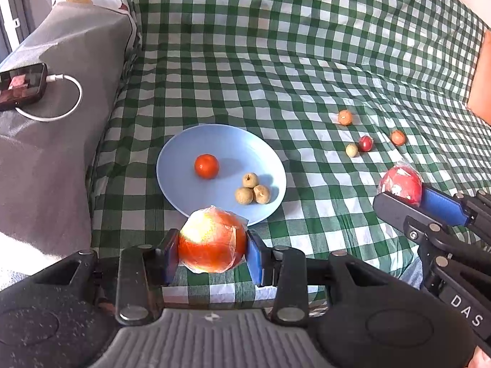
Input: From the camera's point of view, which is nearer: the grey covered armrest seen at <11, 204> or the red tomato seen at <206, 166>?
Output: The grey covered armrest
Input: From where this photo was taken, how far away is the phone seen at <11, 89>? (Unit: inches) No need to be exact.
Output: 10 inches
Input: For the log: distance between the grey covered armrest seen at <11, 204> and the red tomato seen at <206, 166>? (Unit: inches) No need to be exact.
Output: 11 inches
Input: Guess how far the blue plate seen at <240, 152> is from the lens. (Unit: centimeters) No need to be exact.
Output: 45 centimeters
